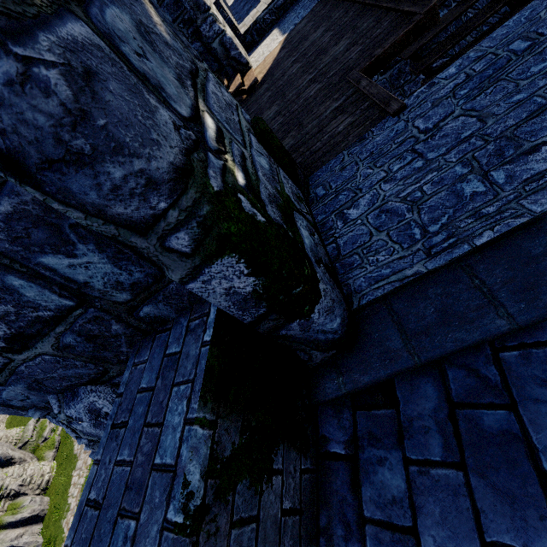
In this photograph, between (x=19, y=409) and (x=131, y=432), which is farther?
(x=19, y=409)

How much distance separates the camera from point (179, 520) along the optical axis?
1110mm

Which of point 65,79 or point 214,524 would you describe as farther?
point 214,524

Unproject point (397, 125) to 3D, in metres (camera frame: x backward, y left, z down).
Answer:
(-2.83, -1.29, -1.54)

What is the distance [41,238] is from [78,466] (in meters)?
22.8

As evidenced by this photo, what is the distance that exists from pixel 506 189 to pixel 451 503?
6.24 feet

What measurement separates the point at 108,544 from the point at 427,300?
2.19 meters

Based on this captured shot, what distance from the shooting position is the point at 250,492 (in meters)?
1.38

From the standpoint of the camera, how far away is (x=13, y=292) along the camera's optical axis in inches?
59.1

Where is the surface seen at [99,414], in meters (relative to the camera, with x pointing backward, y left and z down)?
(-2.46, 1.56, 1.27)

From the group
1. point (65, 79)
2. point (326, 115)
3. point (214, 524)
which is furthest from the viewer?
point (326, 115)

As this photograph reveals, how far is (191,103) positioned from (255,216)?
2.55ft

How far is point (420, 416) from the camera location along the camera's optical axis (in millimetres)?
1603

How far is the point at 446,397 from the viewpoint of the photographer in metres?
1.59

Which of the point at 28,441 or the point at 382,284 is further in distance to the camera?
the point at 28,441

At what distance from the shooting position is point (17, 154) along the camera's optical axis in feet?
2.71

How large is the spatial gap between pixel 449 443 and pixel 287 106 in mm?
5147

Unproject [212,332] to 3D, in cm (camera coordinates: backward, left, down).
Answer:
(-154, 34, 33)

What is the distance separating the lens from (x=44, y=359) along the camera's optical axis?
2025 millimetres

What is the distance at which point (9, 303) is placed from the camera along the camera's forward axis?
5.12ft

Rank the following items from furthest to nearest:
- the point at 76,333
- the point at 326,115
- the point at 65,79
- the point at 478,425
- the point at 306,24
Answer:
1. the point at 306,24
2. the point at 326,115
3. the point at 76,333
4. the point at 478,425
5. the point at 65,79

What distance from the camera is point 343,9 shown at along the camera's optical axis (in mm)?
5309

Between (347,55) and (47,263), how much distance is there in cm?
497
